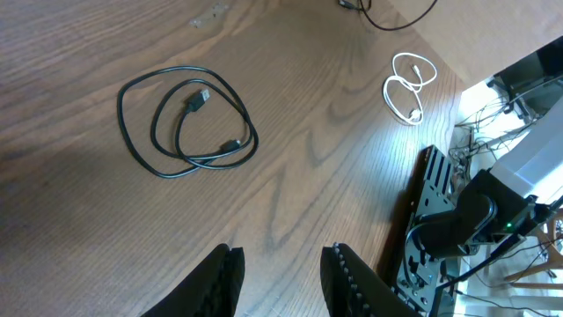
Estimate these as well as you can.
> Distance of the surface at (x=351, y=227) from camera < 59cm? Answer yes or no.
yes
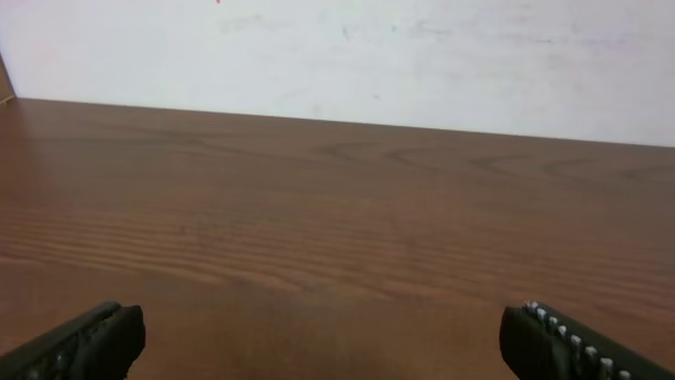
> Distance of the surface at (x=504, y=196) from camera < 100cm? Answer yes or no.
yes
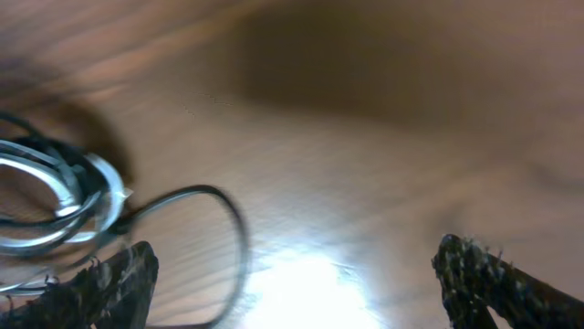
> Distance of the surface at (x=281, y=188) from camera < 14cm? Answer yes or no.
no
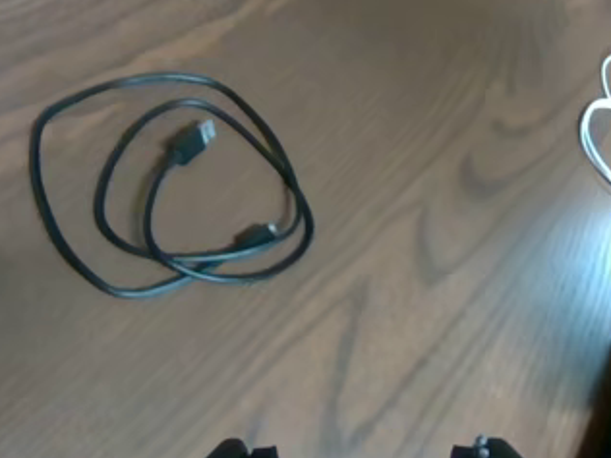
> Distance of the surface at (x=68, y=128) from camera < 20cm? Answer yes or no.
no
